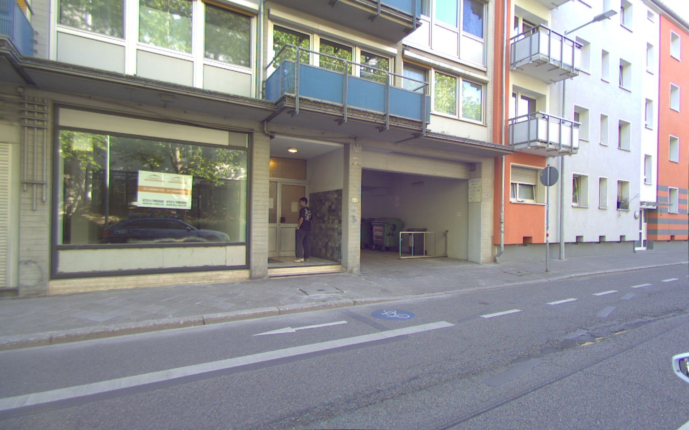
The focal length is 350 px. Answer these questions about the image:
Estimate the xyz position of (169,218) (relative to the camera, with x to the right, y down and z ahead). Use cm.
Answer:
(-996, 4, 1987)

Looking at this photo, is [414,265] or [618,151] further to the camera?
[618,151]

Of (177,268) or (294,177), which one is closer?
(177,268)

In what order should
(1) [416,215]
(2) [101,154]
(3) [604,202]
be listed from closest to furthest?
(2) [101,154] < (1) [416,215] < (3) [604,202]

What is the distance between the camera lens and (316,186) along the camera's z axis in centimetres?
1096

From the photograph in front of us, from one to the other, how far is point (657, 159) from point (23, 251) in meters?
26.0

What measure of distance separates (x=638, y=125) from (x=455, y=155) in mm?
13195

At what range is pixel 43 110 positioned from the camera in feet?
20.5

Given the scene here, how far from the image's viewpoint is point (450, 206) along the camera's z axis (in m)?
13.4

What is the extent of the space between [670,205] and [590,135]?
9.53 metres

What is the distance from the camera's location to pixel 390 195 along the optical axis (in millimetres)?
16684

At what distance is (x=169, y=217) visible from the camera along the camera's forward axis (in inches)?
782

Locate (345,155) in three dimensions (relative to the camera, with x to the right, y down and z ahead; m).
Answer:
(-0.05, -1.61, 9.51)

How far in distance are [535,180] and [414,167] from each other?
5.83m

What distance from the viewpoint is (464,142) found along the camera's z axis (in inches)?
408

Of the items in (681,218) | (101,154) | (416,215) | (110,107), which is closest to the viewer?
(110,107)

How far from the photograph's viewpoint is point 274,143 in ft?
31.7

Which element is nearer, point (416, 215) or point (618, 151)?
point (416, 215)

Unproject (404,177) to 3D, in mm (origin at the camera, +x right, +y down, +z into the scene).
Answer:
(2546, -1702, 15767)

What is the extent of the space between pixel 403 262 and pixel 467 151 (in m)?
4.14

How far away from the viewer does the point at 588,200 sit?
606 inches

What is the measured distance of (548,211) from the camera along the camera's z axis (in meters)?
13.9

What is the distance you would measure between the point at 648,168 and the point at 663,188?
3005 millimetres
